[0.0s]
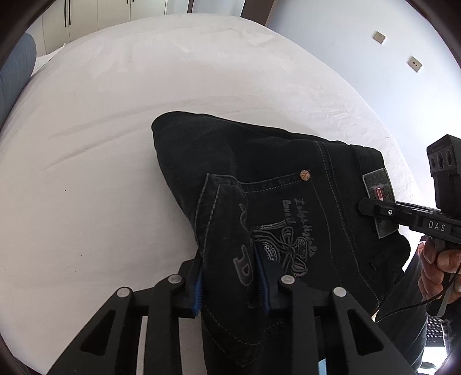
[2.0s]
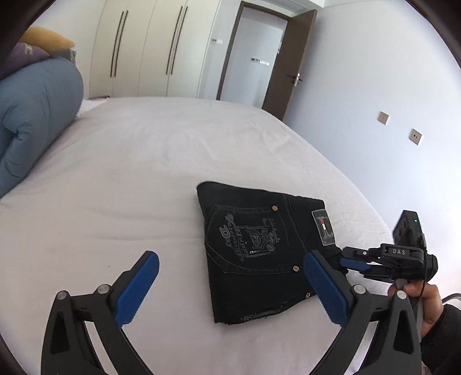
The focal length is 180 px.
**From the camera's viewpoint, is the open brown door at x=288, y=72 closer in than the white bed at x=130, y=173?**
no

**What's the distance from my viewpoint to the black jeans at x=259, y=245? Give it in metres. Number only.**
0.285

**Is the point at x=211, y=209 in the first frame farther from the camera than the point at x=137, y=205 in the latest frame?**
no

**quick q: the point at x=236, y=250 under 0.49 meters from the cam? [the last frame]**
yes

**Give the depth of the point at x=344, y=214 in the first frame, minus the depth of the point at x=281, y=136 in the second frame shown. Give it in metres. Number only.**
-0.736

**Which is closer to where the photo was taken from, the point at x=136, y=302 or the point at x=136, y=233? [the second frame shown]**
point at x=136, y=302

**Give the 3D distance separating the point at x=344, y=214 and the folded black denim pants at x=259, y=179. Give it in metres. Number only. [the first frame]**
0.091

